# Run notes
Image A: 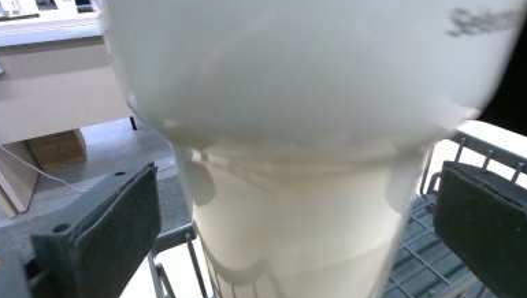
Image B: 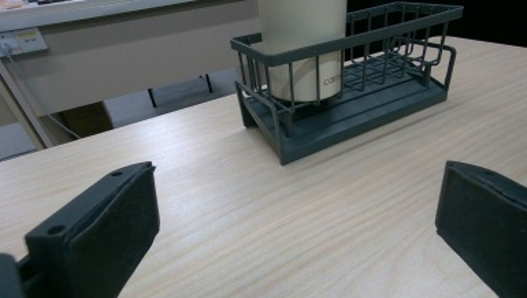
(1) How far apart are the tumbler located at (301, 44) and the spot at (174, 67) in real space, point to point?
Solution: 53 inches
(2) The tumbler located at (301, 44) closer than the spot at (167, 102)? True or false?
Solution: True
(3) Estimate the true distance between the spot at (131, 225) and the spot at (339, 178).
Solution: 8 inches
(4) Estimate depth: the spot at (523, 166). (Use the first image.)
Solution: 7 inches
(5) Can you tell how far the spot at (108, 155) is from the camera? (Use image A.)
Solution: 67 inches
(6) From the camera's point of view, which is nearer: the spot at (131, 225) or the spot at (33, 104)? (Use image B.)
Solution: The spot at (131, 225)
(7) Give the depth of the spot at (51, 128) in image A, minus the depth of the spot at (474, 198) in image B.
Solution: 46 inches
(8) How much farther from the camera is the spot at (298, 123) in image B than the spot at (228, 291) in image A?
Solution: 8 inches
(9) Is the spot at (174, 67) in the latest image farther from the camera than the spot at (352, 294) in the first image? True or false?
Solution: True
